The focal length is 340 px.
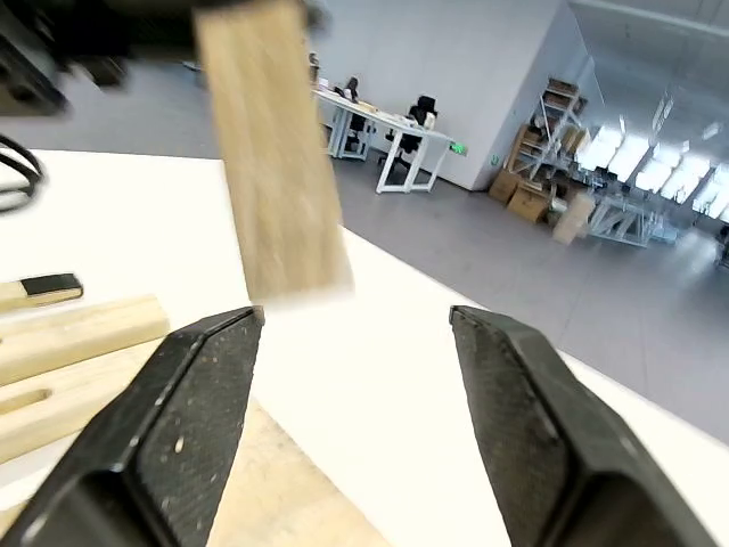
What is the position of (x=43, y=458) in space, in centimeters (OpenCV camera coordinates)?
(-16.8, 8.7, 18.2)

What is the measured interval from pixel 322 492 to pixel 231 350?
13.7 centimetres

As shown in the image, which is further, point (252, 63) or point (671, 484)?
point (252, 63)

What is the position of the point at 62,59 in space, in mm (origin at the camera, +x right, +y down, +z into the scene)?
(-104, -82, 118)

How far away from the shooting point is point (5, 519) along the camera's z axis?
15.3 centimetres

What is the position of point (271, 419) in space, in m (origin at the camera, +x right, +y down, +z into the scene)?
(-0.054, 0.076, 0.211)

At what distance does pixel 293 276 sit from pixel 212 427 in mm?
59

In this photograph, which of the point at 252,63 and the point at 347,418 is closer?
the point at 252,63

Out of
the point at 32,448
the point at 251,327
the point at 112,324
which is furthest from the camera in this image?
the point at 112,324

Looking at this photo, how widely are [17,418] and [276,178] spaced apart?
0.185 meters

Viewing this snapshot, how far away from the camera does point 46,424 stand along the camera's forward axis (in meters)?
0.183

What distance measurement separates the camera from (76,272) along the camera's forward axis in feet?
1.017

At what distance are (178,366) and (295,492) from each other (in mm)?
146

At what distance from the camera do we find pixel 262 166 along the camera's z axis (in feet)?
0.382

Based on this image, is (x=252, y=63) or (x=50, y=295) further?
(x=50, y=295)

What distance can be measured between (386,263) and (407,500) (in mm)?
339

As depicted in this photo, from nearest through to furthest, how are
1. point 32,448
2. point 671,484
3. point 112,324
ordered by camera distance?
1. point 671,484
2. point 32,448
3. point 112,324

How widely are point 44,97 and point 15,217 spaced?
1.125 feet

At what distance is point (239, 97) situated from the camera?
4.47 inches

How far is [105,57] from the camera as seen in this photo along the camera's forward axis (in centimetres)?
12.3

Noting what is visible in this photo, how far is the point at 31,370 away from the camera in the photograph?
0.204 m

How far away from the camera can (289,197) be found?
11.8 cm

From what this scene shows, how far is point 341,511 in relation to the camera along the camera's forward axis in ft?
0.586
